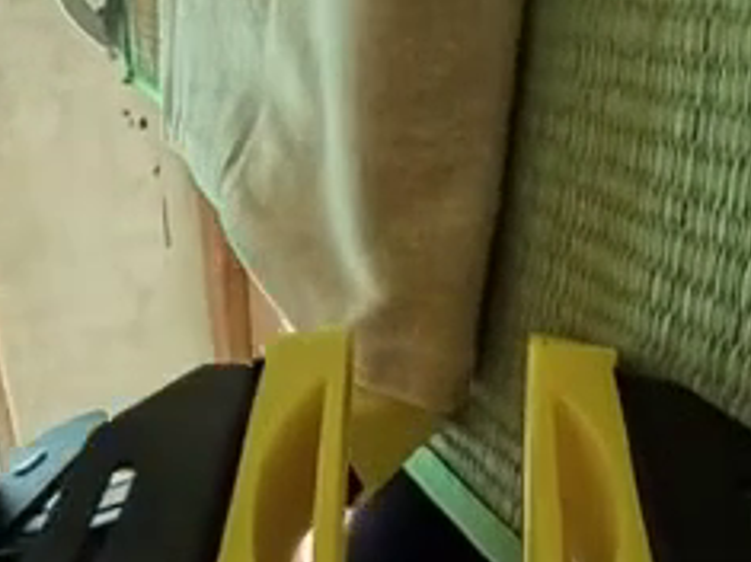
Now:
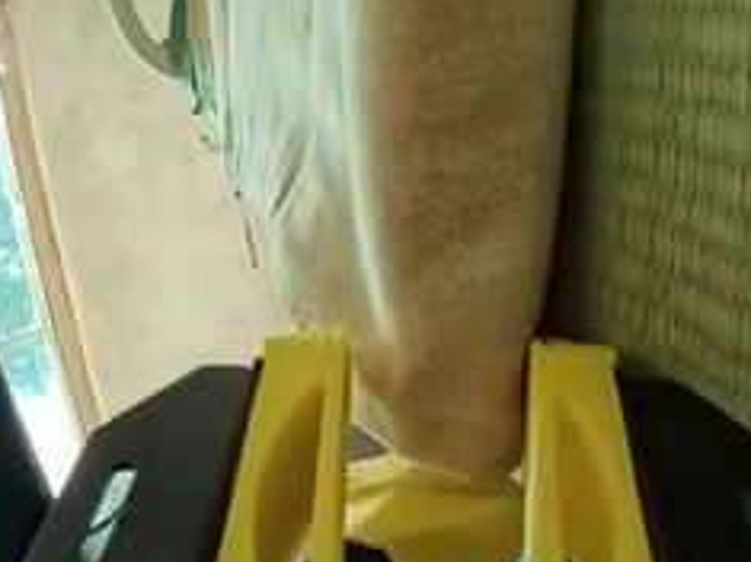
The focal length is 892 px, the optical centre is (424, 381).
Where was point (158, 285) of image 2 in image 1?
[70, 258]
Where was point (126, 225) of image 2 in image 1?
[42, 194]
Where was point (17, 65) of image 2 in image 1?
out of view
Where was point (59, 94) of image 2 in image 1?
out of view
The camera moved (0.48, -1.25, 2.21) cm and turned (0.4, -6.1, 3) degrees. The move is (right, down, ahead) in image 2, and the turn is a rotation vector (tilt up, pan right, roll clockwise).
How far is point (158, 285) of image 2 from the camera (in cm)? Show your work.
Same point in image 1: (70, 258)
Lens distortion: too large to triangulate
Estimated depth ~ 283.2 cm
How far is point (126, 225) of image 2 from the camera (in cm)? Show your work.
Same point in image 1: (42, 194)
Lens distortion: too large to triangulate
Estimated depth ~ 271.4 cm
